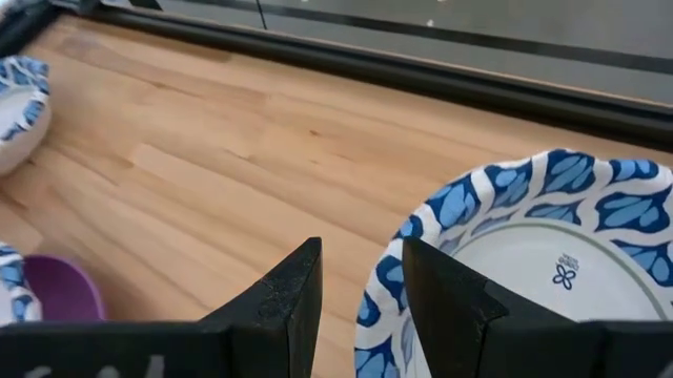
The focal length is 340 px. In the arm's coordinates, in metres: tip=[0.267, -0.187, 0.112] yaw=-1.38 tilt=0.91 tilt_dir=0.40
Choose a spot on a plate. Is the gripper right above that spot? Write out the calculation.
Plate: pixel (550, 219)
Going straight down, the gripper lands at: (401, 316)
Offset right in the image ≈ 0.074 m
Offset up in the image ≈ 0.025 m
Image right, in the arm's axes = (cos(yaw), sin(yaw)) = (cos(-1.38), sin(-1.38)) = (0.190, -0.982)
Image up, in the arm's axes = (-sin(yaw), cos(yaw)) = (0.982, 0.190)
Move = offset right × image right + offset up × image up = 0.074 × (0.190, -0.982) + 0.025 × (0.982, 0.190) = (0.039, -0.068) m
New position = tip + move = (0.267, -0.187) + (0.039, -0.068) = (0.306, -0.255) m
Distance to move = √(0.039² + (-0.068)²) = 0.078 m
Lined up (within 0.02 m)? 0.078 ≥ 0.02, so no
